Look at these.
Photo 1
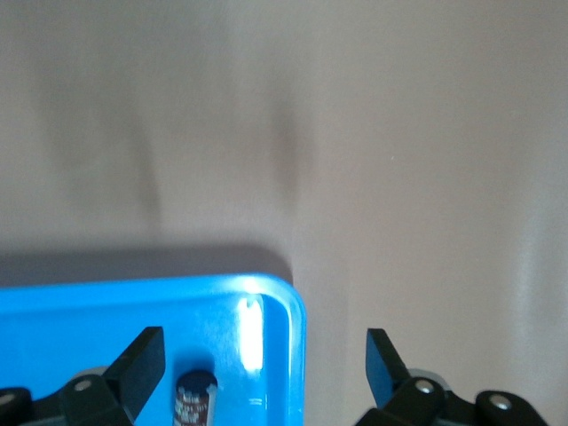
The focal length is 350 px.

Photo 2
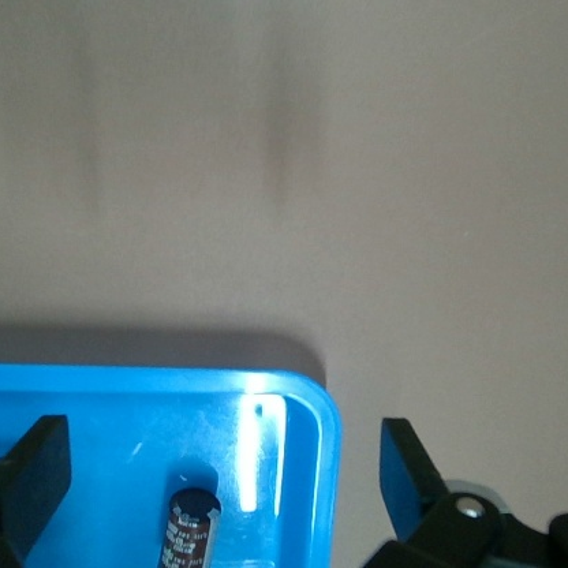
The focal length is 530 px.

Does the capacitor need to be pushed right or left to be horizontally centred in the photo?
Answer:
Right.
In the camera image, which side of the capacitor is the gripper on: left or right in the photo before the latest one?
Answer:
Right.
